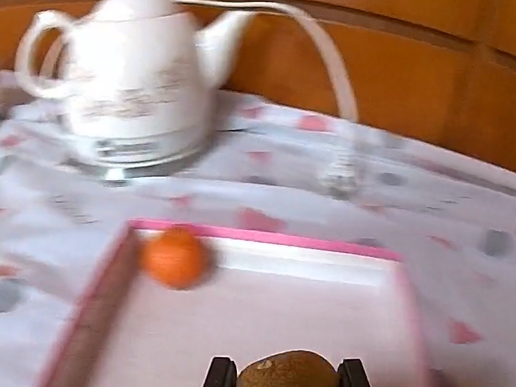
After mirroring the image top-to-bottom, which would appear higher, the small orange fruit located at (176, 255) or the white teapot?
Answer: the small orange fruit
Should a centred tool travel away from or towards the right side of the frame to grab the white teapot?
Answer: away from
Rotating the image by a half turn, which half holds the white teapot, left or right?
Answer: right
